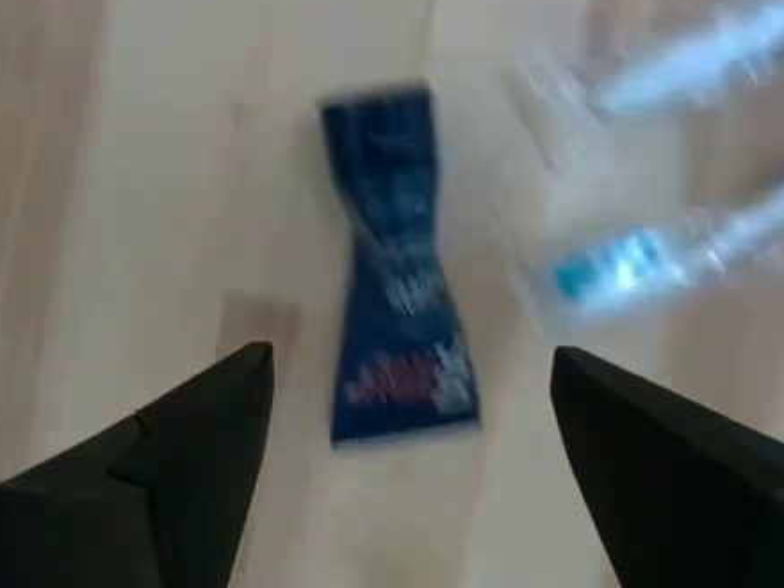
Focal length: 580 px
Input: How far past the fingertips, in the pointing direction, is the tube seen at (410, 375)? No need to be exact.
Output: Approx. 5 cm.
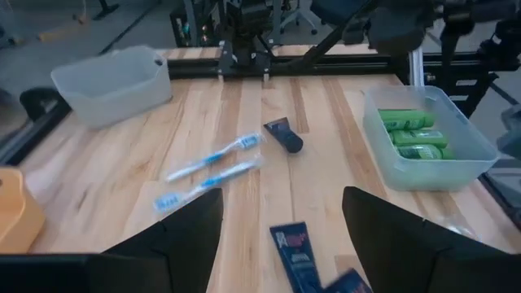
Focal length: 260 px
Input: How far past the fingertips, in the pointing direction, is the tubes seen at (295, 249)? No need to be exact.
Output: Approx. 15 cm.
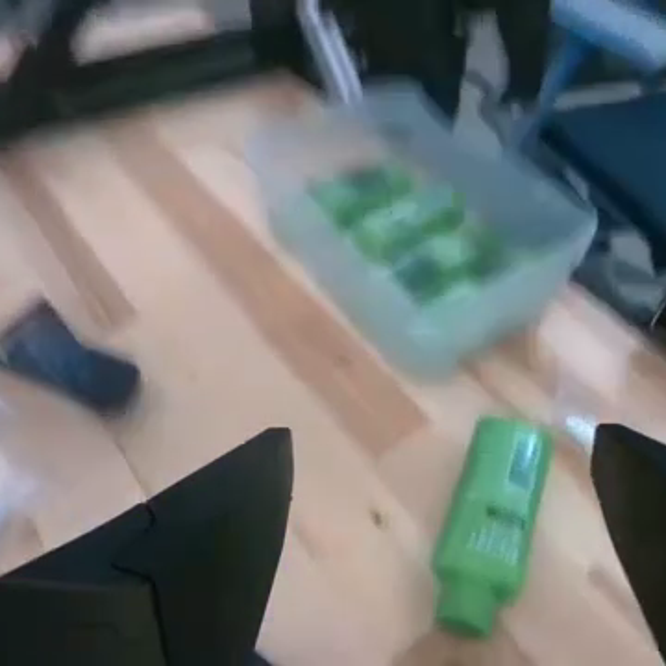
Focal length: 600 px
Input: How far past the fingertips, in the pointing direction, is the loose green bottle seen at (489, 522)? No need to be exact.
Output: Approx. 11 cm.
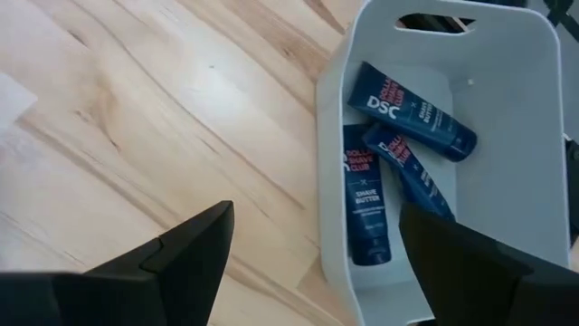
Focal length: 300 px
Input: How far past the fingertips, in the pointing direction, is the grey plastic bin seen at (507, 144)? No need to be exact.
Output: Approx. 10 cm.
